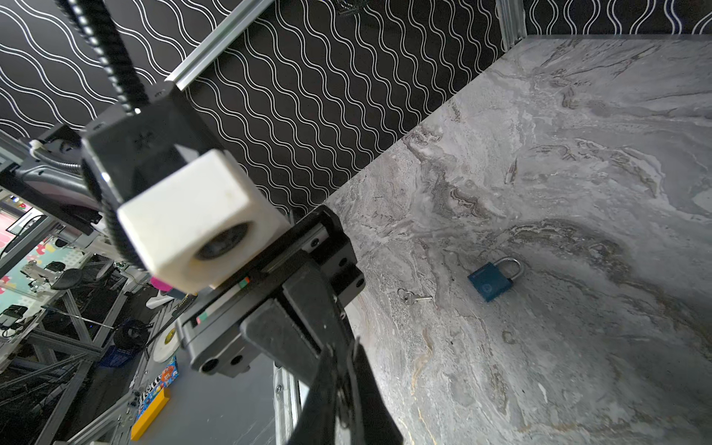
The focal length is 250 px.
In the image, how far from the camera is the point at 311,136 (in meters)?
0.638

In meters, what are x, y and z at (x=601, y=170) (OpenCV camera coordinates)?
(0.336, -0.055, 0.324)

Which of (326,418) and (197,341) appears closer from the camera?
(326,418)

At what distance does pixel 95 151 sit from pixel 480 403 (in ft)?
1.139

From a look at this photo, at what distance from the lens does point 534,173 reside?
37.3 centimetres

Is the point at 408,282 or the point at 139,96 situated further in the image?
the point at 408,282

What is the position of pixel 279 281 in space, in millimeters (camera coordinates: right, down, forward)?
(-32, 30, 124)

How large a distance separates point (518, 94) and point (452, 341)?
18.17 inches

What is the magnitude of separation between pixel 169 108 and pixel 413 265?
0.379 metres

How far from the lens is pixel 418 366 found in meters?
0.311

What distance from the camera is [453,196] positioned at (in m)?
0.434

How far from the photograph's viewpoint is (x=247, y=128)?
1.923 ft

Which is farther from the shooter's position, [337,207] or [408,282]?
[337,207]

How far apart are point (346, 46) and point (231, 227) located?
1.983ft

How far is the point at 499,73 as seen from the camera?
0.559 m

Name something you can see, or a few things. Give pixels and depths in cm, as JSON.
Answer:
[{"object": "blue padlock", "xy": [493, 279], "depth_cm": 30.8}, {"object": "key", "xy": [412, 297], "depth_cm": 36.7}]

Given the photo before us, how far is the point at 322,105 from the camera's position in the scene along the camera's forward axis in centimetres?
60.7

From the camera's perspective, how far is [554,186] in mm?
346
